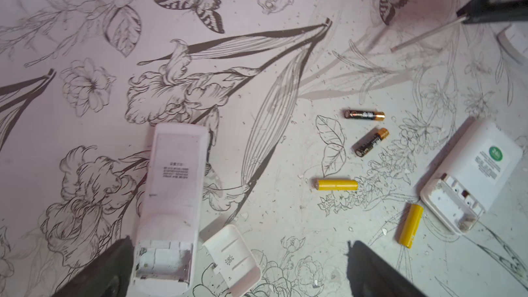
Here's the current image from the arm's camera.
To set a cup down as far from the longer pale remote as possible, which side of the image should it go on, right or left?
Right.

A crop window starts centred on the image; to bring it closer to the longer pale remote, should it slide right or left?
Left.

